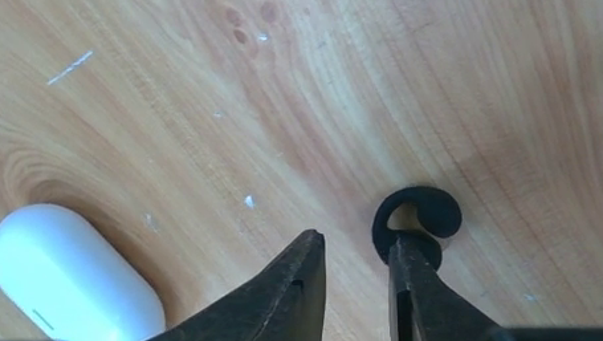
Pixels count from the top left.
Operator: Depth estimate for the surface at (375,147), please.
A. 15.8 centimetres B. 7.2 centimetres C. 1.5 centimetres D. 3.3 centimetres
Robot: A
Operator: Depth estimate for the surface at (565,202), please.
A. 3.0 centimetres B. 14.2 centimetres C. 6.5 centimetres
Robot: B
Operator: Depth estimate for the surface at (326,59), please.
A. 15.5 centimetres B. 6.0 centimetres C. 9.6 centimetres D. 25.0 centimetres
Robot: A
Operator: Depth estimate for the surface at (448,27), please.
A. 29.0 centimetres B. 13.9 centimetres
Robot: B
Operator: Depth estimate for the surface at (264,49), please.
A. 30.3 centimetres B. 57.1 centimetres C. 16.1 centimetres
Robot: C
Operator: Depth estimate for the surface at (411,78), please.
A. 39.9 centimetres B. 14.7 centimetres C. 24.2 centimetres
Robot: B
